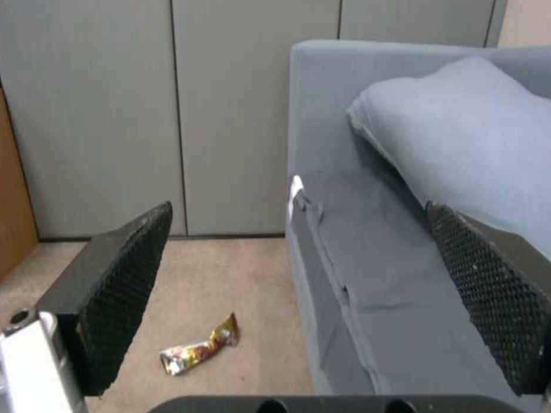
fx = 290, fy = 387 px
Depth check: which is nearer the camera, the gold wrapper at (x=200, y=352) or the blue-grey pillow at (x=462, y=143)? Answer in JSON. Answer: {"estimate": "blue-grey pillow"}
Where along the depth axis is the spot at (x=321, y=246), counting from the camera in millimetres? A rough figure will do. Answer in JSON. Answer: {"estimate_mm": 543}
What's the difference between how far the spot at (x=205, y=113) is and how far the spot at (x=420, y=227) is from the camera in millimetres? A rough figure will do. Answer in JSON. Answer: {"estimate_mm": 526}
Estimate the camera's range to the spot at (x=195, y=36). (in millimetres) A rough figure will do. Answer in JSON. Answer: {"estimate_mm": 1021}
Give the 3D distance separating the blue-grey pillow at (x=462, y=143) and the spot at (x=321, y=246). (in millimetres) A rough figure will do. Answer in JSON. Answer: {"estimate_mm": 286}
